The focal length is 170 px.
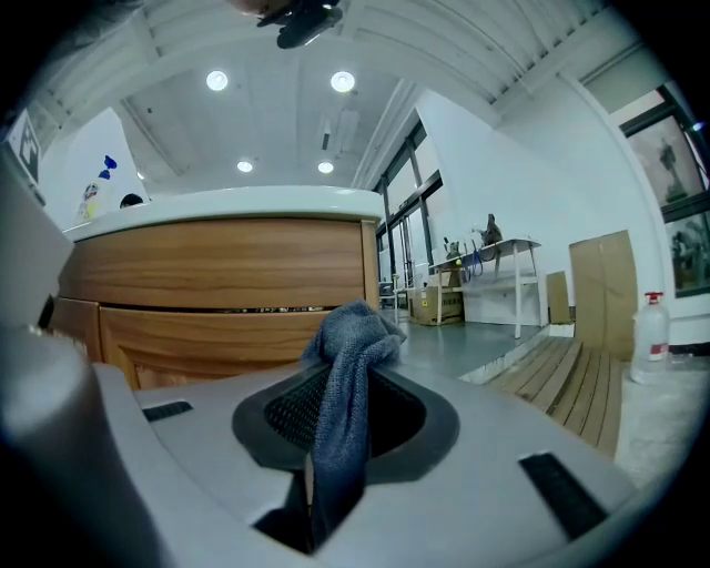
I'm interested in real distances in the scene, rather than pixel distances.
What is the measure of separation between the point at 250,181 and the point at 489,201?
298.56 inches

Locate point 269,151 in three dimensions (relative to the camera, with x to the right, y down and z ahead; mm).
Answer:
(-2834, -4296, 4452)

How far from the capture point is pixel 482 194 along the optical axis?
5.758ft

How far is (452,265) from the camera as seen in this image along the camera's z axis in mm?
1832

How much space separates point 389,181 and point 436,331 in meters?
5.04

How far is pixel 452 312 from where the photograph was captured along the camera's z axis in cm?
198.8

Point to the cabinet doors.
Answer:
(212, 298)

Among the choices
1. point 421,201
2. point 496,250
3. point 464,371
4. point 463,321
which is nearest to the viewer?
point 464,371

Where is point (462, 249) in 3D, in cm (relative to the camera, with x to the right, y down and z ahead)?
(106.5, -29.7, 146.2)

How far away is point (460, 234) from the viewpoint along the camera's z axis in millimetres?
2168

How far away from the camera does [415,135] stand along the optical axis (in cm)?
342.4

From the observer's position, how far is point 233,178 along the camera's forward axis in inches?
202.65

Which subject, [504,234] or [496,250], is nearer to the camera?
[496,250]

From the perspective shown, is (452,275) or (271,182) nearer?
(452,275)

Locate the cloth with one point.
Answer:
[350, 332]

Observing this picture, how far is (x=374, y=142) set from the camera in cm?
408.1

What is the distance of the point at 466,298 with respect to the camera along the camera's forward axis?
6.402 ft

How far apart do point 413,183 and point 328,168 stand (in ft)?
10.48

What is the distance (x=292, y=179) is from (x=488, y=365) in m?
7.46
